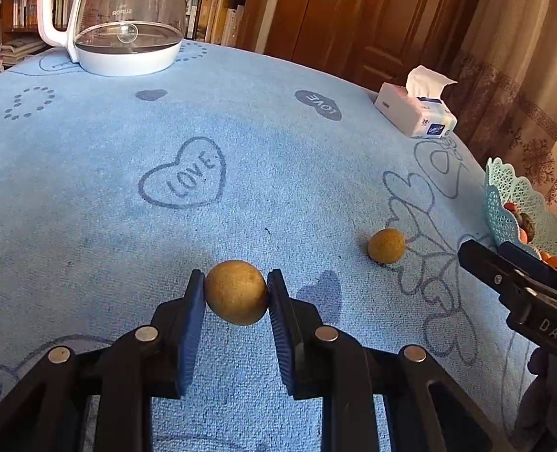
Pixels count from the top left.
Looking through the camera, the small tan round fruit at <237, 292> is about 10.7 centimeters away.
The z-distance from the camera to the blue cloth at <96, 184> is 16.7 centimeters.
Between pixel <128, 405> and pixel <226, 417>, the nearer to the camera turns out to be pixel <128, 405>.
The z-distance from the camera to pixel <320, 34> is 105.5 centimeters.
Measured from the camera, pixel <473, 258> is 15.5 centimeters away.
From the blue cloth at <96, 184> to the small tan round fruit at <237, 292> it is 13.1 centimeters.
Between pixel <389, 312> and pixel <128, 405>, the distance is 16.8 centimeters.
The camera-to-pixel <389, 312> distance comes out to 17.9 centimeters.
